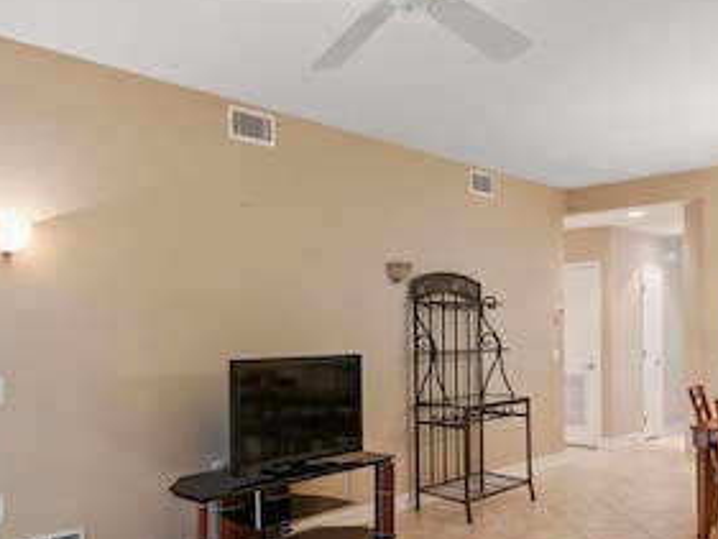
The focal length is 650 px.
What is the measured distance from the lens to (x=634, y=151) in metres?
5.45

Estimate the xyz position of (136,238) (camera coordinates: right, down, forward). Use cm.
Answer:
(-123, -15, 358)

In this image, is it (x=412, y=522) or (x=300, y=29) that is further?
(x=412, y=522)

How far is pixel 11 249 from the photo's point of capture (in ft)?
10.1

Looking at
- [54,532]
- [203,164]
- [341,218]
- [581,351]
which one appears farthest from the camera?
[581,351]

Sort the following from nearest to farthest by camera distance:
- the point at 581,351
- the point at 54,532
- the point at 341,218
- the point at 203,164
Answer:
the point at 54,532, the point at 203,164, the point at 341,218, the point at 581,351

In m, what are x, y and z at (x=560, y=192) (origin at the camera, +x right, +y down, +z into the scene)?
(2.05, -0.73, 6.80)

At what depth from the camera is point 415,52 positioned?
347 cm

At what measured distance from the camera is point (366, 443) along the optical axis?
184 inches

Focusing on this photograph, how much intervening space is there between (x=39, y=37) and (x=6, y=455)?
2.02 m

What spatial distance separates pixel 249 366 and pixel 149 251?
33.5 inches

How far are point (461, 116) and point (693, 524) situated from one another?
327 centimetres

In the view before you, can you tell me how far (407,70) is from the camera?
3710mm

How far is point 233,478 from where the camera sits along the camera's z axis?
3.42 meters

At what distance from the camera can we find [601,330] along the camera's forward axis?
25.2 feet

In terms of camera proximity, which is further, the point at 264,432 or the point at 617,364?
the point at 617,364

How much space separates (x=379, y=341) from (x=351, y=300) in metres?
0.41

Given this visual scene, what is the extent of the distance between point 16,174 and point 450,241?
3.37m

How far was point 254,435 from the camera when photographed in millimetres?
3505

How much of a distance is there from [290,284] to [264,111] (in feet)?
3.66

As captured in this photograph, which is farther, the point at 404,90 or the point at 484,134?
the point at 484,134

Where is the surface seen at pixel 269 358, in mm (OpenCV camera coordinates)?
(-538, 551, 3808)

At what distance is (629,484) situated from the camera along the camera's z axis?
5648 mm
